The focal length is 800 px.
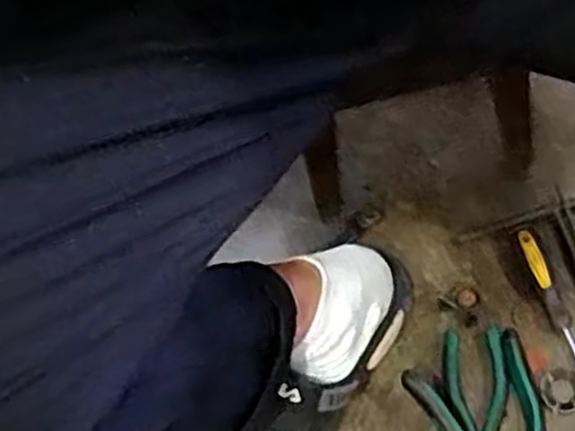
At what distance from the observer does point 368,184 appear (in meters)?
0.806

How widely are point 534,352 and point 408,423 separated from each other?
12.8 cm

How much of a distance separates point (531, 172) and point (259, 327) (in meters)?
0.361

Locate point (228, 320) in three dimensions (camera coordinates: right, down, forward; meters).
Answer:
(-0.034, 0.066, 0.520)

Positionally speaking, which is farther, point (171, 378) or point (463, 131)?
point (463, 131)

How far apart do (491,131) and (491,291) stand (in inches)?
6.88

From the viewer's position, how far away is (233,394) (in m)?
0.535

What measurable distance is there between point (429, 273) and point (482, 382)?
117 mm

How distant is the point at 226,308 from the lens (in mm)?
523

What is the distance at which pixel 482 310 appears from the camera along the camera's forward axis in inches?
28.24

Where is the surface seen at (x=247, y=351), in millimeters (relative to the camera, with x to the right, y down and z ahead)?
(-23, 88, 530)

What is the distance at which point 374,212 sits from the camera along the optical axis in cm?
78.9

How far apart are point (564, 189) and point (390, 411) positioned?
10.82 inches

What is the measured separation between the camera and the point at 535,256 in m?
0.701

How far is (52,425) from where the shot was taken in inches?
15.28

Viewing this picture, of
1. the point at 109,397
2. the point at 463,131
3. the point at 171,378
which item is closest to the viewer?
the point at 109,397

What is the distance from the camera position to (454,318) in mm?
729

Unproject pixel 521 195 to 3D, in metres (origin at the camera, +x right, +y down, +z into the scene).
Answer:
(0.229, -0.019, 0.758)

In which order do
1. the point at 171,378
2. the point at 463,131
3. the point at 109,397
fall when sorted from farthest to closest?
the point at 463,131
the point at 171,378
the point at 109,397

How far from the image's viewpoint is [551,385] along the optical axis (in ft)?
2.208
